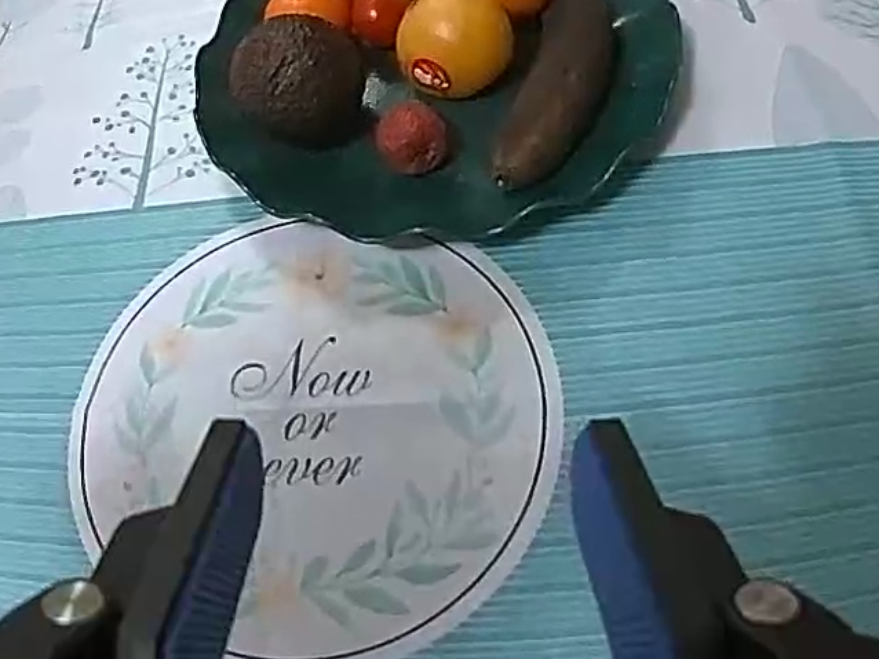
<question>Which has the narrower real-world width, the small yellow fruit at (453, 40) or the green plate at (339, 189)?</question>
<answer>small yellow fruit</answer>
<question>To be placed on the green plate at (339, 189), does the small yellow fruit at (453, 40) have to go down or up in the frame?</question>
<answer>down</answer>
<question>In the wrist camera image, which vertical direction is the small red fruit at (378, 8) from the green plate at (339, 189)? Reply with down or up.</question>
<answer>up</answer>
